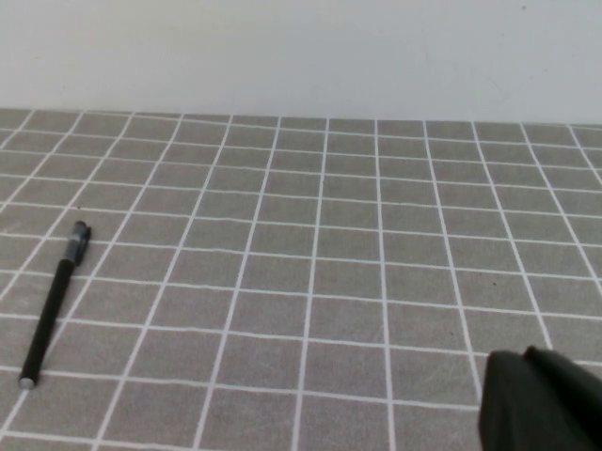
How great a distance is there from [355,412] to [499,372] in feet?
0.846

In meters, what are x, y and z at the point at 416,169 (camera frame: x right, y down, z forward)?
(0.122, -0.071, 0.595)

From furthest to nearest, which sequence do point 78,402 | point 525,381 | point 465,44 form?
point 465,44 > point 78,402 > point 525,381

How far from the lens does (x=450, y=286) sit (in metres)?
0.452

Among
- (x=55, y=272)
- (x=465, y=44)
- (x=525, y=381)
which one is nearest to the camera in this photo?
(x=525, y=381)

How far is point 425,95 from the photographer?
665 mm

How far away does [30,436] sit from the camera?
0.323 metres

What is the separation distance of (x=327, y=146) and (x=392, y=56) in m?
0.122

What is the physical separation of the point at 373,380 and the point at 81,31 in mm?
465

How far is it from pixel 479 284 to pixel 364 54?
0.987 feet

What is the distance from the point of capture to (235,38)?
1.981 ft

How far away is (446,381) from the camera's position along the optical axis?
37.6 centimetres

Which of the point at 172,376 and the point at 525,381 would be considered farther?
the point at 172,376

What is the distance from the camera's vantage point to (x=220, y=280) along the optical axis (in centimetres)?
43.8

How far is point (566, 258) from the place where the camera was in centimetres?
49.2

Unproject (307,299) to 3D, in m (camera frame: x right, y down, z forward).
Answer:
(0.006, 0.046, 0.429)

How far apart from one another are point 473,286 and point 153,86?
0.408 metres

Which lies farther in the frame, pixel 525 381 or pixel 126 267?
pixel 126 267

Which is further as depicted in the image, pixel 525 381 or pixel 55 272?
pixel 55 272

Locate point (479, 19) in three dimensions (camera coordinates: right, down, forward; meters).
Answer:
(0.191, -0.232, 0.611)

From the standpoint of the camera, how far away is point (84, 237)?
1.531ft

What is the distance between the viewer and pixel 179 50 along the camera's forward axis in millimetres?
610

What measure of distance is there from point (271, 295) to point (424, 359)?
0.394 ft
